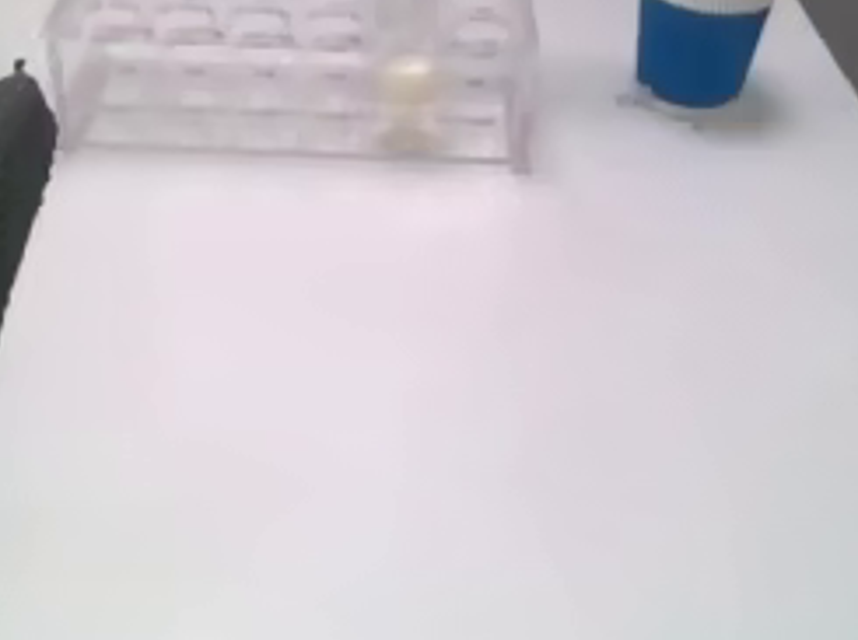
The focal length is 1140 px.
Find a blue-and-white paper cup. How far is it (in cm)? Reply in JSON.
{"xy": [705, 1], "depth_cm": 58.0}
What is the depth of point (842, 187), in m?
0.579
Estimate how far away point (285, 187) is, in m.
0.562
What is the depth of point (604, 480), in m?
0.424
